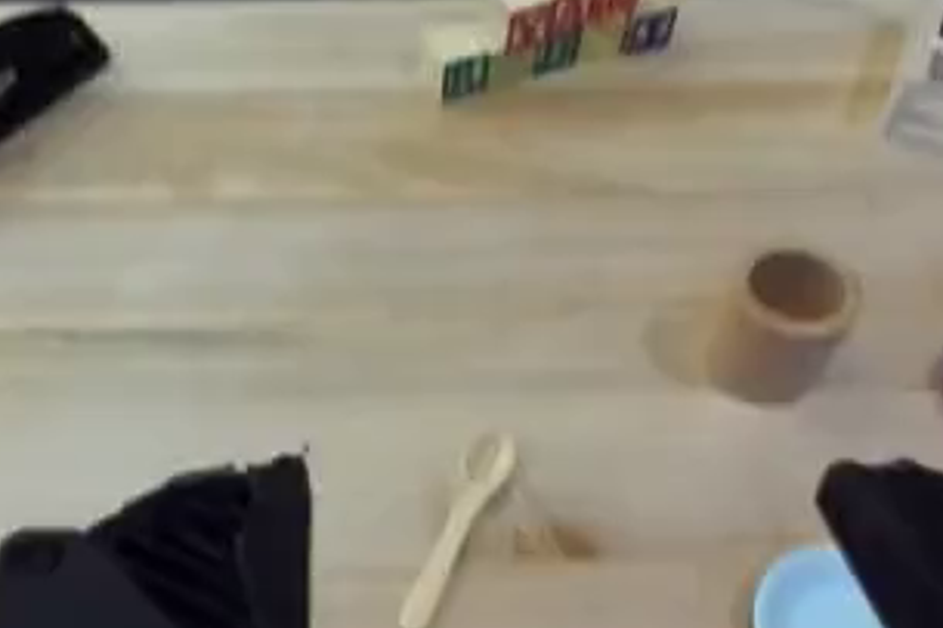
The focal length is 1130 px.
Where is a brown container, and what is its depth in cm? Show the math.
Position in the image: (793, 301)
Edge pixels: (737, 395), (822, 258)
Size in the image = √((822 - 737)² + (395 - 258)²) = 161 px
Physical size ≈ 7.4 cm
Distance from the camera = focal length · physical size / size in the image = 1130 · 7.4 / 161 = 51.9 cm
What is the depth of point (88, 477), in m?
0.529
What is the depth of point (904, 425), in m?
0.540
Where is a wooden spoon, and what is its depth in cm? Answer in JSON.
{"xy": [490, 456], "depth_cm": 53.2}
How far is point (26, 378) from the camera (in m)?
0.561
